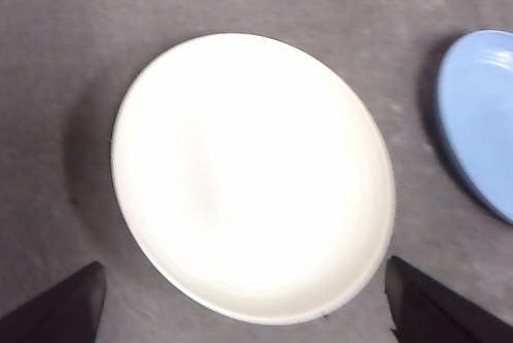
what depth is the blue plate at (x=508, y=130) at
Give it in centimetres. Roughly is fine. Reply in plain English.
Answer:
The distance between the lens and the blue plate at (x=508, y=130) is 45 centimeters.
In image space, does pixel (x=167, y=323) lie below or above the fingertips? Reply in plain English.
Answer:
Pixel (x=167, y=323) appears below the fingertips in the shot.
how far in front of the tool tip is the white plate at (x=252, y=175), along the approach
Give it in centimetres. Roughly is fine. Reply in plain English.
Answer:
The remaining forward travel before the fingers are even with the white plate at (x=252, y=175) is 22 centimeters.
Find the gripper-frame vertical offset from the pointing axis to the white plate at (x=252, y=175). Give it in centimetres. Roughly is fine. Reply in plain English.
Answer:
The up/down move of the end effector in its own frame that lines it up with the white plate at (x=252, y=175) is 6 centimeters down.
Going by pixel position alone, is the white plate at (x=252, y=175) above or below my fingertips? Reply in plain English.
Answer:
In the picture, the white plate at (x=252, y=175) is above the fingertips.
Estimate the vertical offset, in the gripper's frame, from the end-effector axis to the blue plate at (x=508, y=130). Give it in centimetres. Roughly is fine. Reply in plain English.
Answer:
The up/down offset of the blue plate at (x=508, y=130) from the tool axis, in gripper coordinates, is 6 centimeters down.
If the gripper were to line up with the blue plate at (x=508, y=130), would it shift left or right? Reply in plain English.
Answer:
To line up with the blue plate at (x=508, y=130), the gripper must shift right.
